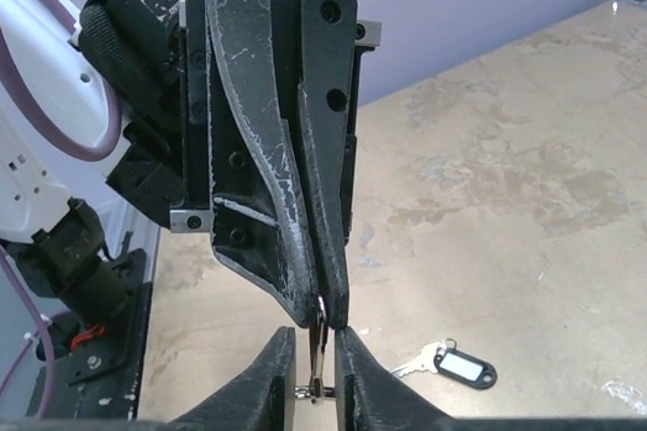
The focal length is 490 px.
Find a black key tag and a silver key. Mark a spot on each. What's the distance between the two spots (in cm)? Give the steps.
Black key tag: at (453, 363), depth ~ 36.5 cm
Silver key: at (424, 363), depth ~ 37.6 cm
Difference in the image plane ~ 2.0 cm
Depth difference = 37.6 - 36.5 = 1.1 cm
Total distance = sqrt(difference in the image plane**2 + depth difference**2) = sqrt(2.0**2 + 1.1**2) = 2.3 cm
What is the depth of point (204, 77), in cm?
17.9
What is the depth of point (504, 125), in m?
0.56
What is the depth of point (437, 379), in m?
0.36
